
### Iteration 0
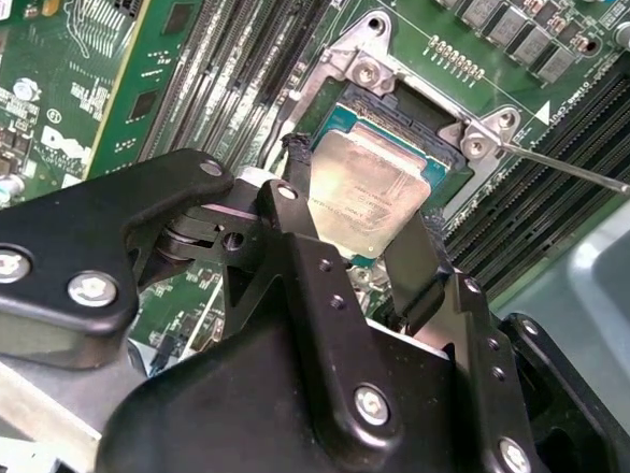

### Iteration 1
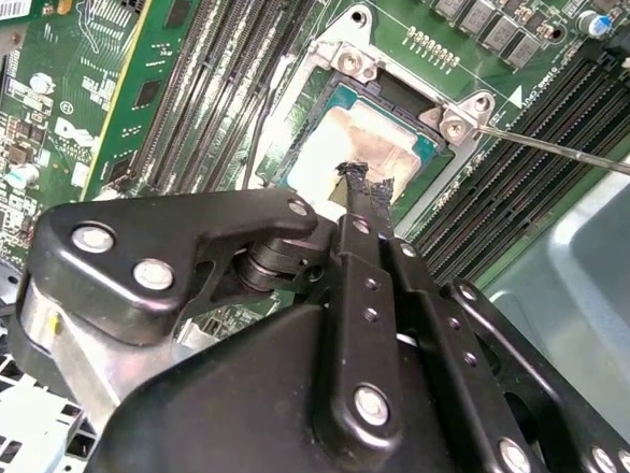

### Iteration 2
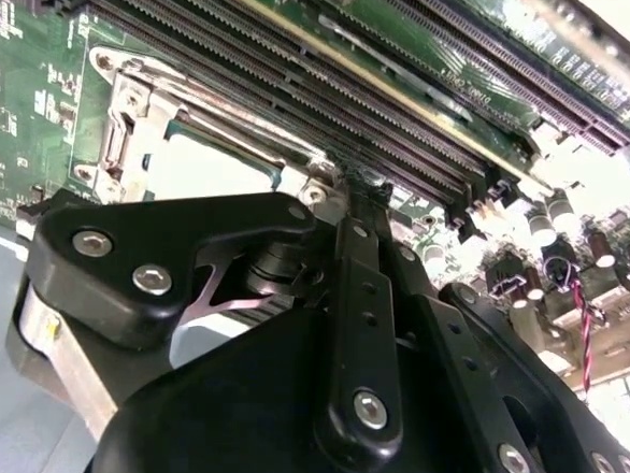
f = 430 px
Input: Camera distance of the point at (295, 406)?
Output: 6.6 centimeters
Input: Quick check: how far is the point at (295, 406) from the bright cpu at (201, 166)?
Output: 10.7 centimeters
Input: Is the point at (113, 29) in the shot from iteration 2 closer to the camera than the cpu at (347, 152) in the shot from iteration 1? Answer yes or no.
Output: Yes
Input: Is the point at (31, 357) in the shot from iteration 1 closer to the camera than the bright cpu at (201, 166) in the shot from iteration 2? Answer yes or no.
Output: Yes
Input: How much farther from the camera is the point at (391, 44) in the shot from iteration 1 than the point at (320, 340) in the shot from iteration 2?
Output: 6.8 centimeters
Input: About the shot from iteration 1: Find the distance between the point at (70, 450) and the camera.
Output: 23.1 centimeters
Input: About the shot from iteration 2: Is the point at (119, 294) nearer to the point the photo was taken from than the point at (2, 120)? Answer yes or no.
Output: Yes
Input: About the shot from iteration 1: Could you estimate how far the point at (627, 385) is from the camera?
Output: 13.0 centimeters
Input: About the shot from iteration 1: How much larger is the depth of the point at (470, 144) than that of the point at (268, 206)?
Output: 6.0 centimeters
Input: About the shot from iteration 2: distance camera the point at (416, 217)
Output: 16.5 centimeters
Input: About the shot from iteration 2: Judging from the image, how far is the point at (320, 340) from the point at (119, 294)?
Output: 3.6 centimeters
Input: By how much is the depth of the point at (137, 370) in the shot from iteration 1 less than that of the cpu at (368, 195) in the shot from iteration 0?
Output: 8.0 centimeters
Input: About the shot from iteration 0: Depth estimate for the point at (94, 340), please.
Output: 5.8 centimeters
